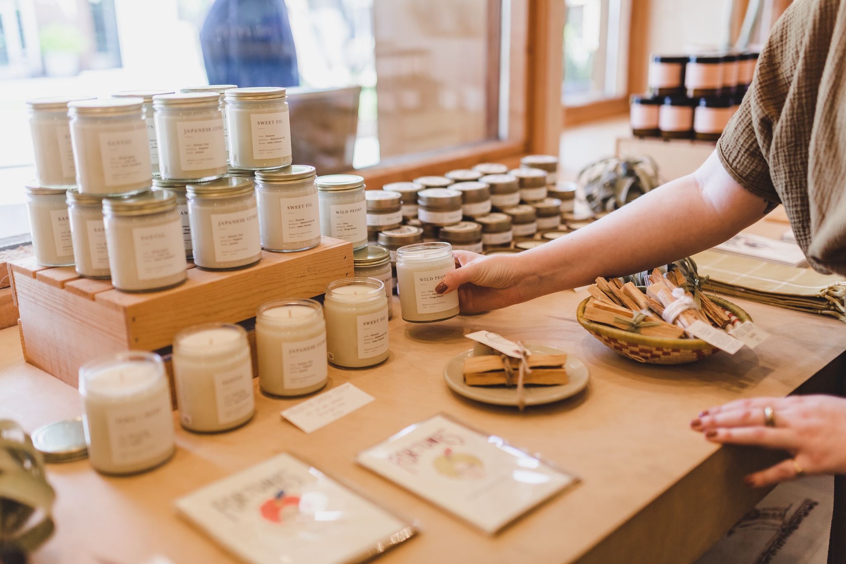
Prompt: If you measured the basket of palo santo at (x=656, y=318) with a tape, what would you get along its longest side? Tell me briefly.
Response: Estimated 191 mm.

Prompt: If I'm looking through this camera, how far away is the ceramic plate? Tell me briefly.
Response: Close to 1115 mm.

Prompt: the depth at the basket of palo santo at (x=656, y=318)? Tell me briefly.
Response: Around 1196 mm.

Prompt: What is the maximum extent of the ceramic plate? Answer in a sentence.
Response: It's 146 mm long.

